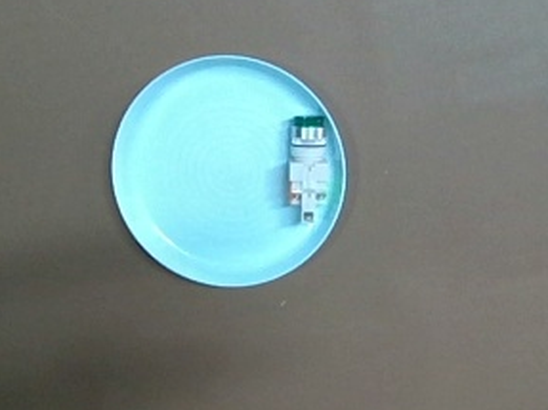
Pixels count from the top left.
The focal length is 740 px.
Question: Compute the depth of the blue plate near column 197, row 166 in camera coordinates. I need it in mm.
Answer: 603 millimeters

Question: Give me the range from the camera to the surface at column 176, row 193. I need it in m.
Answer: 0.607 meters

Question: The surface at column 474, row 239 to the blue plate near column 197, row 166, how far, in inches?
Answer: 9.3 inches

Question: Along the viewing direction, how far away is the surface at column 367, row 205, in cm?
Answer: 60.7 centimeters

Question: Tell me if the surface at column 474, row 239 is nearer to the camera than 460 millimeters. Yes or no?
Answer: no

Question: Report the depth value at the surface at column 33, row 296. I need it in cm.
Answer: 63.4 centimeters

